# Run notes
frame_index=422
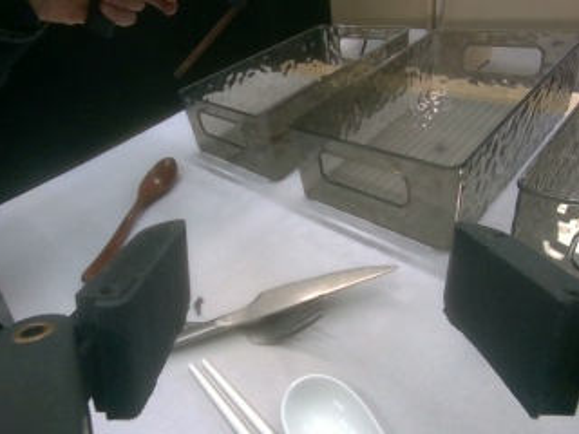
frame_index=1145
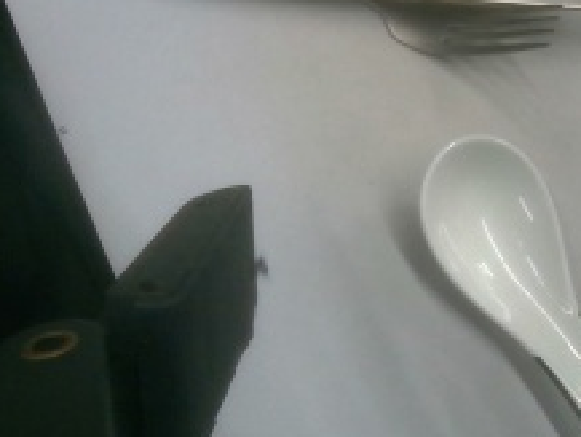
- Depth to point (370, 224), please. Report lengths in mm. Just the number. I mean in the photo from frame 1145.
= 188
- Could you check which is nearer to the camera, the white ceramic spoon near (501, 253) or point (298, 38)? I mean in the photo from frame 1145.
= white ceramic spoon near (501, 253)
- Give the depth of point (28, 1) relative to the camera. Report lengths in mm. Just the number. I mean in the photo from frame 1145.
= 217
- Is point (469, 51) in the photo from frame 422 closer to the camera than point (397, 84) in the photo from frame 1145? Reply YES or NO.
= NO
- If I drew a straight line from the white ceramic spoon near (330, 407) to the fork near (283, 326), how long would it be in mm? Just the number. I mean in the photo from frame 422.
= 67
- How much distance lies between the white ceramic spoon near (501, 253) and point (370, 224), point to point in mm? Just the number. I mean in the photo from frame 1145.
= 43
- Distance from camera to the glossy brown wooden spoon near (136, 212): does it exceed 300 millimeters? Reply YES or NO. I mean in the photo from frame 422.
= YES
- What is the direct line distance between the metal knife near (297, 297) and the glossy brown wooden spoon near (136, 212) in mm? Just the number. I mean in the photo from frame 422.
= 228
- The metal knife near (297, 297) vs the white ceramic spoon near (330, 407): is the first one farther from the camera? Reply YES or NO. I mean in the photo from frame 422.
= YES
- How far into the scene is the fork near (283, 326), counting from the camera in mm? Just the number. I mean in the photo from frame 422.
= 264
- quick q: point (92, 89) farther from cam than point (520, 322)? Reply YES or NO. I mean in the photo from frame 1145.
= YES
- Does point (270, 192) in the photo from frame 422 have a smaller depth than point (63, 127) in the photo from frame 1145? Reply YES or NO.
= NO
